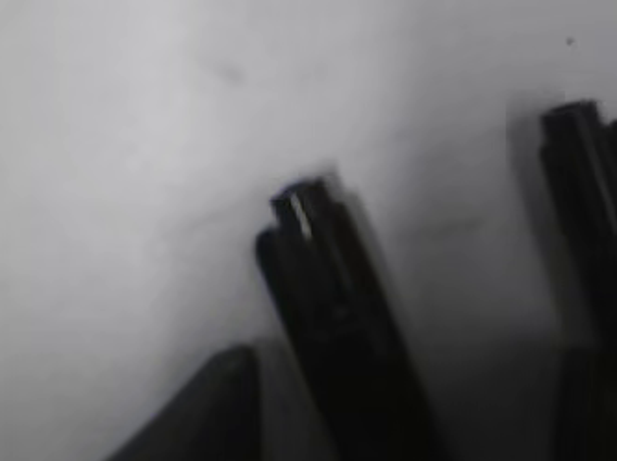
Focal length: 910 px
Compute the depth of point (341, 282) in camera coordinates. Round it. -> Approx. 0.12 m.
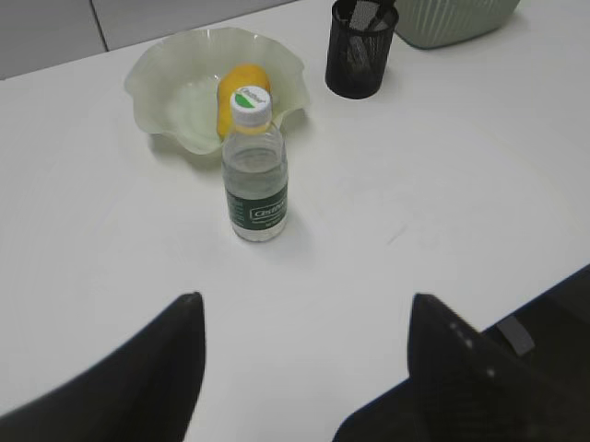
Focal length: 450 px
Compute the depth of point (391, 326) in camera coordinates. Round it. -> Approx. 0.42 m.
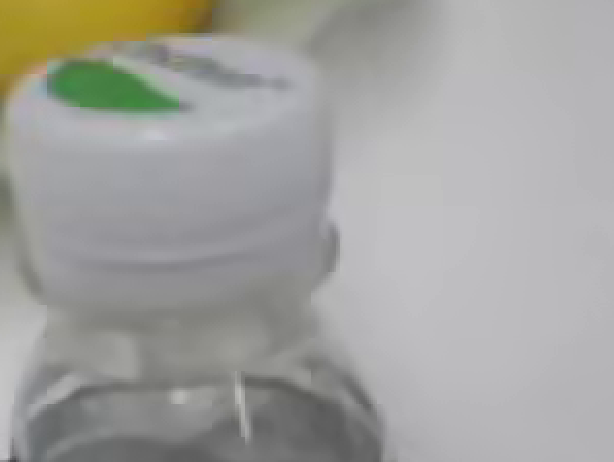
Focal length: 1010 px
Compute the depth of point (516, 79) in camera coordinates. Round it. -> Approx. 0.24 m.
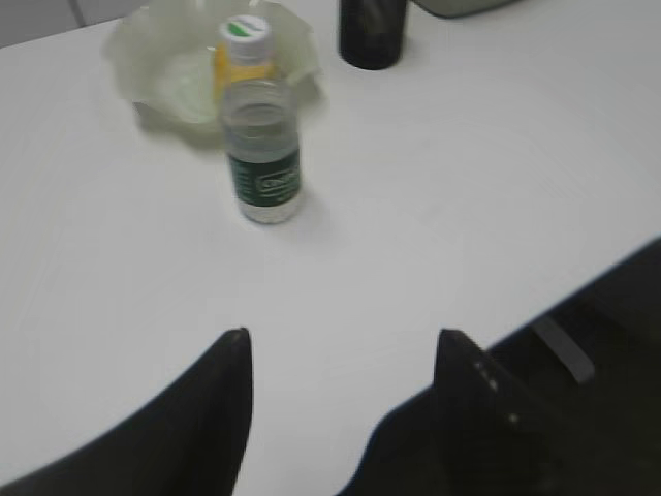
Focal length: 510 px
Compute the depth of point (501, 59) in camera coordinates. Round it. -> Approx. 0.62 m.
